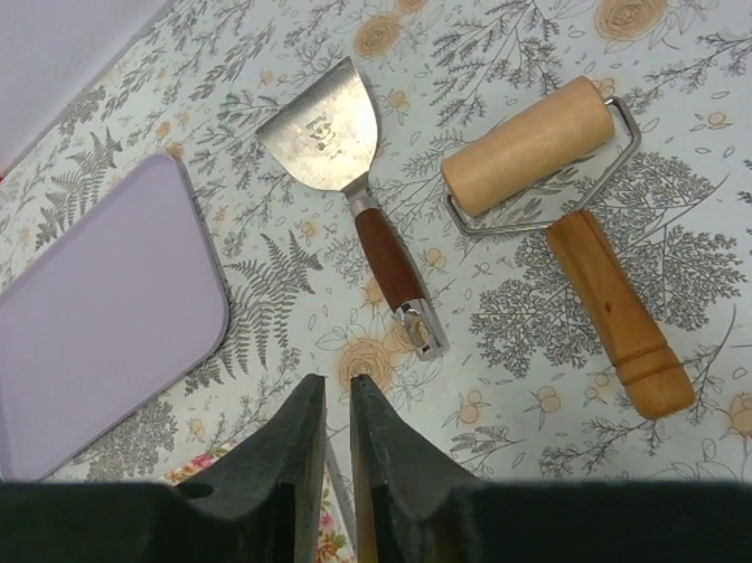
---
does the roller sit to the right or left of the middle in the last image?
right
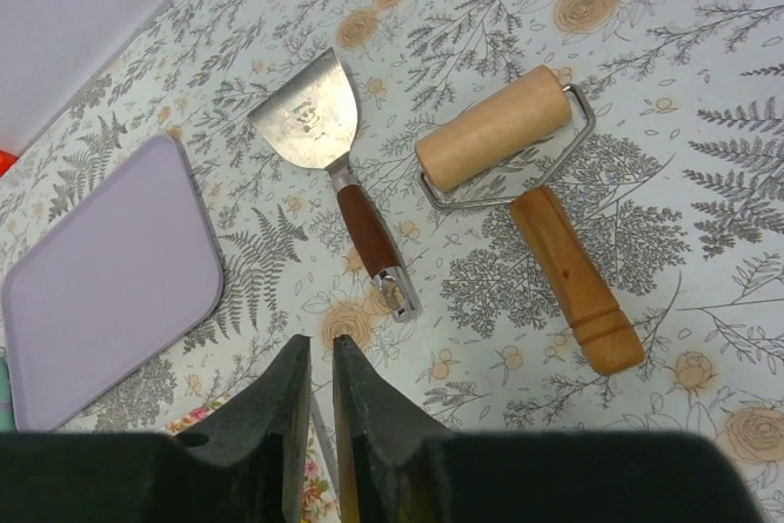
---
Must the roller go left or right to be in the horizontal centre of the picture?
left
